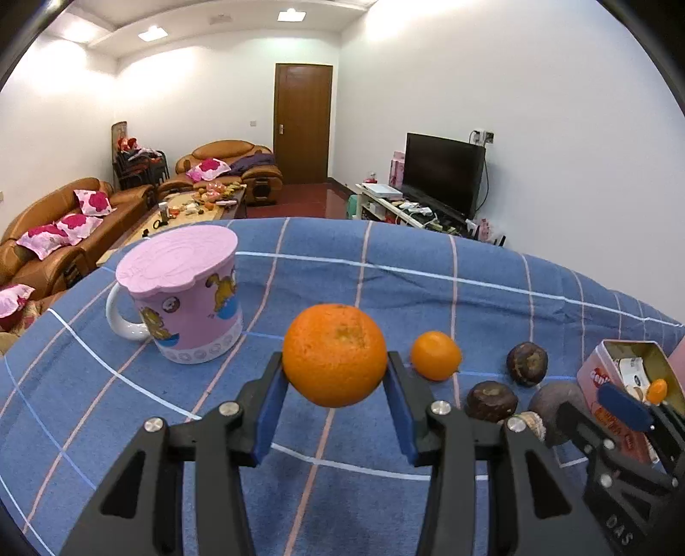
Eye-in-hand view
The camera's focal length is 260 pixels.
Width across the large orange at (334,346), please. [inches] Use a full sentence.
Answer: The width across the large orange at (334,346) works out to 1.6 inches.
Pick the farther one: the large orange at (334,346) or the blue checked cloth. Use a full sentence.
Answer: Of the pair the large orange at (334,346) and the blue checked cloth, the one farther out is the blue checked cloth.
